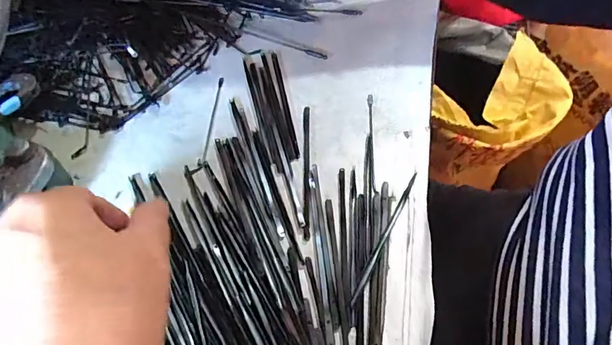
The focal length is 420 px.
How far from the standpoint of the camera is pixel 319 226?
0.249 m

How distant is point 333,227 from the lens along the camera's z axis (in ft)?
0.816

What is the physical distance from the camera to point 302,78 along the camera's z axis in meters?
0.320

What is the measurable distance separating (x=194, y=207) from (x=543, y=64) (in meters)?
0.669

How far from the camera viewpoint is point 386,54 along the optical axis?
338mm

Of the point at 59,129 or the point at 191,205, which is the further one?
the point at 59,129

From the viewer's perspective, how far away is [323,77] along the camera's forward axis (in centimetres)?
32.1

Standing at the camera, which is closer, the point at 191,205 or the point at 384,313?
the point at 384,313

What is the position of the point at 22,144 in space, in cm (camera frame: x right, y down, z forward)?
(-15.1, -1.5, 22.5)

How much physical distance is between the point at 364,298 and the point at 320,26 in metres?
0.224

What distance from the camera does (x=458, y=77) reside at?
74.1 cm

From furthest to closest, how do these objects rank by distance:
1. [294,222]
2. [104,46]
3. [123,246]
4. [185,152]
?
[104,46] > [185,152] > [294,222] > [123,246]

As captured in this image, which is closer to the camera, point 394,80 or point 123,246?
point 123,246

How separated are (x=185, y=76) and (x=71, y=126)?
84 millimetres

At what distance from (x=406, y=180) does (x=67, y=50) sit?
0.261m

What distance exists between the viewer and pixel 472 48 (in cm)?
74.8

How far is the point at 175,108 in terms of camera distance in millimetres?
297

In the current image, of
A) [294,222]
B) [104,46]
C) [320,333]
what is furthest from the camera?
[104,46]

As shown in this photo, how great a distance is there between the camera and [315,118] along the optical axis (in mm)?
296

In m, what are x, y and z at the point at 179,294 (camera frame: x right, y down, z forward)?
(-0.066, 0.064, 0.222)

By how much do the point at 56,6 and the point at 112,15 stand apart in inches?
1.73

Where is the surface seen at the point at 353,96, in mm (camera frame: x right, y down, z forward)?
(35, -56, 312)

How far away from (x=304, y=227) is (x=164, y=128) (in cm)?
12.2
